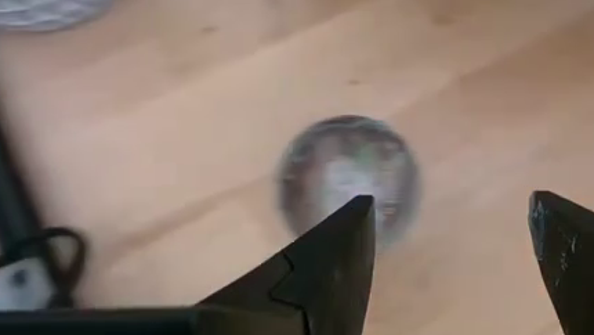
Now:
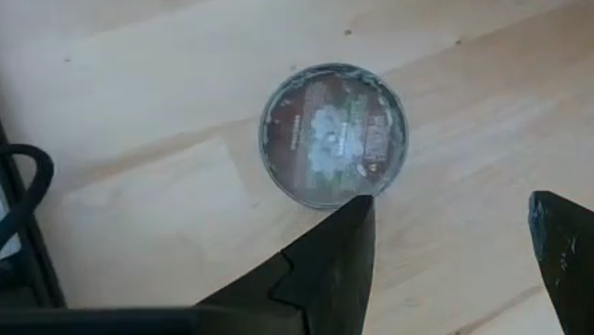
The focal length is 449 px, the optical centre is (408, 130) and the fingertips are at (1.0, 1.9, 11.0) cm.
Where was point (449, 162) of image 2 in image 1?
[463, 197]
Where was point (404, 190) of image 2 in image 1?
[421, 230]
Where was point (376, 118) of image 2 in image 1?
[387, 162]
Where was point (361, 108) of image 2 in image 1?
[372, 155]
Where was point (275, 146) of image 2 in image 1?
[293, 201]
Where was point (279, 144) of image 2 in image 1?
[297, 199]
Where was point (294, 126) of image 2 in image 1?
[309, 180]
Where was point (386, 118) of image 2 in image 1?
[396, 161]
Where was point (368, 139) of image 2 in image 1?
[382, 183]
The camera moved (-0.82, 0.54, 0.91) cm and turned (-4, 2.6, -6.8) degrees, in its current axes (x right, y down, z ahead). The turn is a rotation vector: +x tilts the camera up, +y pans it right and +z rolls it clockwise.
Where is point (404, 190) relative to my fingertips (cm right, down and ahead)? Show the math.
In image 1: (421, 230)
Lens distortion: small, but the point shifts too little to triangulate reliably
Depth ~ 32.2 cm
Right of the camera = (x - centre x) * depth / focal length = (404 - 408) * 32.2 / 449 = -0.3 cm
Down from the camera = (y - centre y) * depth / focal length = (190 - 130) * 32.2 / 449 = 4.3 cm
Offset = (right, down, depth) - fingertips = (-0.3, 4.3, 32.2) - (1.0, 1.9, 11.0) = (-1.3, 2.4, 21.2) cm
Between the fingers? no
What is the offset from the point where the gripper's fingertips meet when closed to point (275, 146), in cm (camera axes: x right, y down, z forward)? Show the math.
In image 1: (293, 201)
Lens distortion: small
With the camera's turn undone = (293, 201) rotated by (4, -2.6, 6.8) degrees = (266, 155)
Parallax in x = 266 - 275 = -9 px, too small to triangulate
Depth ~ 22.7 cm
Right of the camera = (x - centre x) * depth / focal length = (275 - 408) * 22.7 / 449 = -6.7 cm
Down from the camera = (y - centre y) * depth / focal length = (146 - 130) * 22.7 / 449 = 0.8 cm
Offset = (right, down, depth) - fingertips = (-6.7, 0.8, 22.7) - (1.0, 1.9, 11.0) = (-7.7, -1.1, 11.7) cm
Between the fingers? no
